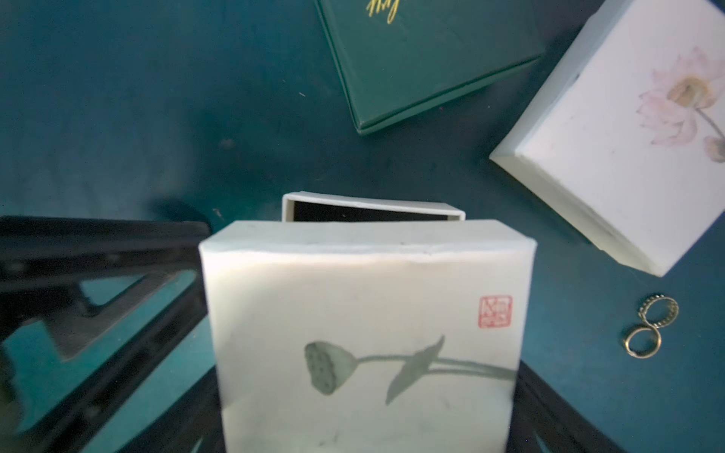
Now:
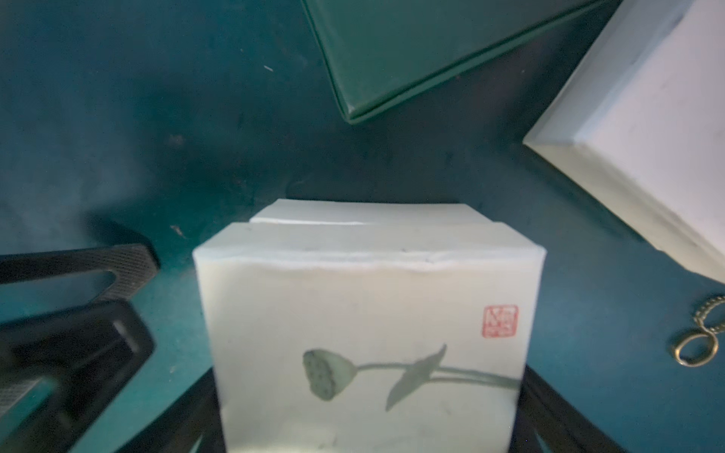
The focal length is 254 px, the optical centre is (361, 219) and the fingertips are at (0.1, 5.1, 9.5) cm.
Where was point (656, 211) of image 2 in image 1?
[588, 214]
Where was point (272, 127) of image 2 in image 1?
[301, 137]
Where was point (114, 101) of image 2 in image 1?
[184, 112]
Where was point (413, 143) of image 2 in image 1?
[406, 154]
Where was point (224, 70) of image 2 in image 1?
[270, 94]
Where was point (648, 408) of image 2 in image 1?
[608, 399]
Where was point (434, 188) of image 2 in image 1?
[422, 190]
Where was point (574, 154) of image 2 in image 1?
[518, 163]
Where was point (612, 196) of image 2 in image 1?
[557, 202]
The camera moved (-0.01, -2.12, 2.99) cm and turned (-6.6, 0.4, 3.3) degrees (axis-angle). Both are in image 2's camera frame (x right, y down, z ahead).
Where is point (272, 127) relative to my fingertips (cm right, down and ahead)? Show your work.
Match in image 1: (301, 137)
Lens distortion: small
With the camera's turn undone = (301, 137) rotated by (6.6, -0.4, -3.3) degrees = (291, 107)
Shift in y = 107 - 127 = -20 px
Pixels from centre = 107 - 219 = -112 px
Depth = (focal length × move down - pixels from centre × move ahead) / shift = (254 × (-2.12) - (-112) × 2.99) / (-20) = (-538.48 - (-334.88)) / (-20) = -203.6 / (-20) = 10.2 cm
Right of the camera ≈ -3.6 cm
Down from the camera ≈ -3.4 cm
From the fingertips = (right, down, depth) - fingertips = (-3.6, -3.4, 10.2) - (0.1, 5.1, 9.5) = (-3.7, -8.5, 0.7) cm
Between the fingers? no
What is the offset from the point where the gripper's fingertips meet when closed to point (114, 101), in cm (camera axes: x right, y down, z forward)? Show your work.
Match in image 1: (184, 112)
Lens distortion: small
With the camera's turn undone = (184, 112) rotated by (6.6, -0.4, -3.3) degrees = (164, 86)
Shift in x = 164 - 114 = 50 px
Pixels from centre = 164 - 361 = -197 px
Depth = (focal length × move right - pixels from centre × move ahead) / shift = (254 × (-0.01) - (-197) × 2.99) / 50 = (-2.54 - (-589.03)) / 50 = 586.49 / 50 = 11.7 cm
Right of the camera ≈ -11.4 cm
Down from the camera ≈ -5.0 cm
From the fingertips = (right, down, depth) - fingertips = (-11.4, -5.0, 11.7) - (0.1, 5.1, 9.5) = (-11.5, -10.1, 2.2) cm
Between the fingers? no
